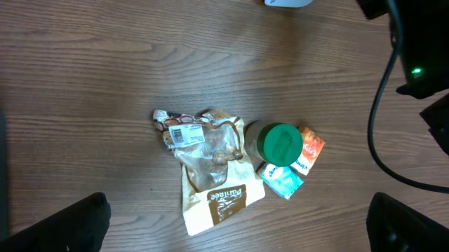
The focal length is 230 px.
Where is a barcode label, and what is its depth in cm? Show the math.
Pixel: (186, 133)
Edge pixels: (172, 137), (202, 131)
Apparent span = √((202 − 172)² + (137 − 131)²) = 31 px
Physical span ≈ 4.7 cm
Distance from the camera = focal length × physical span ÷ apparent span = 230 × 4.7 ÷ 31 = 34.9 cm
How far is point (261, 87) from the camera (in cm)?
41.4
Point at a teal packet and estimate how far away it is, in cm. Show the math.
Pixel: (284, 182)
Edge pixels: (270, 187), (290, 168)
Apparent span = √((290 − 270)² + (187 − 168)²) = 28 px
Physical span ≈ 4.9 cm
Distance from the camera = focal length × physical span ÷ apparent span = 230 × 4.9 ÷ 28 = 40.2 cm
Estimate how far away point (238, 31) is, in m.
0.395
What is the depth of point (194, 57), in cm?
38.1
